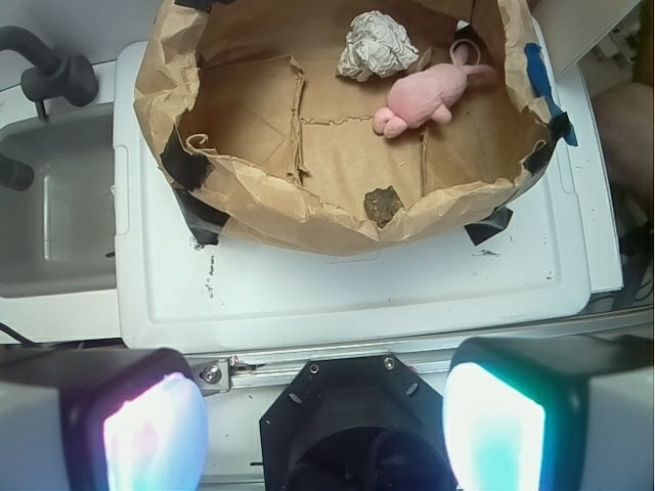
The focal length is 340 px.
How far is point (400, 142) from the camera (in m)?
0.291
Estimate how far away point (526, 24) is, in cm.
18.9
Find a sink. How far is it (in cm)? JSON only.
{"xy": [57, 216], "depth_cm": 37.7}
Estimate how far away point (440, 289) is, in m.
0.286
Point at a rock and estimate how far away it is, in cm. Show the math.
Pixel: (384, 204)
Opposite edges: (366, 214), (399, 197)
Size in pixels = √((399 − 366)² + (214 − 197)²) = 37 px
Physical size ≈ 2.9 cm
Distance = focal length × physical size / size in pixels = 340 × 2.9 / 37 = 26.6 cm
